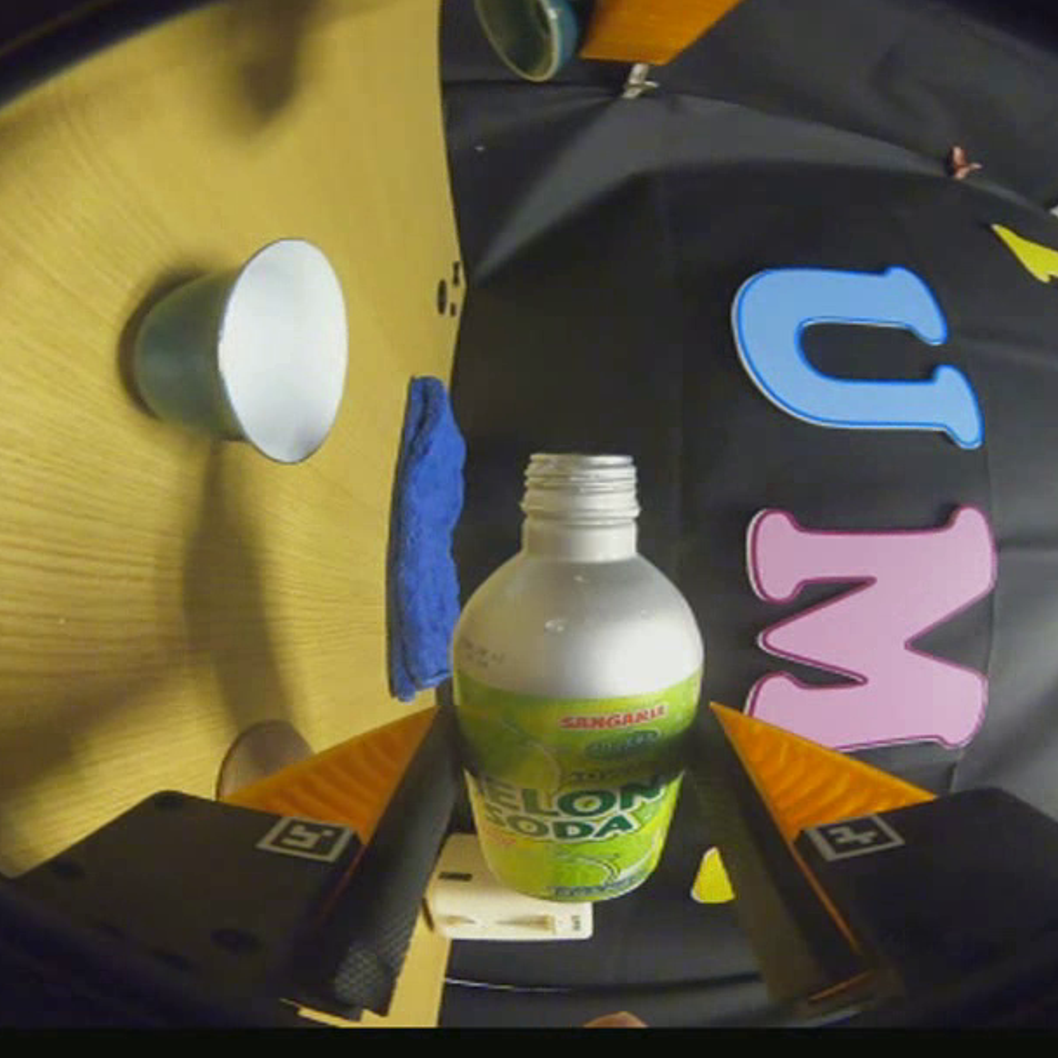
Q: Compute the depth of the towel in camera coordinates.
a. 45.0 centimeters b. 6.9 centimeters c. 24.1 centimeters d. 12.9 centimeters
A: a. 45.0 centimeters
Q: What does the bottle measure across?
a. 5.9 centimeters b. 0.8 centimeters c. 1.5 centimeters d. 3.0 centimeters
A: a. 5.9 centimeters
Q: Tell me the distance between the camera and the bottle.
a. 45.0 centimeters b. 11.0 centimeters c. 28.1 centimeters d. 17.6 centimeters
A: b. 11.0 centimeters
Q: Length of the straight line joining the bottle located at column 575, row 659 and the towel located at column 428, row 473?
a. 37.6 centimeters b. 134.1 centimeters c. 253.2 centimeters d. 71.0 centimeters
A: a. 37.6 centimeters
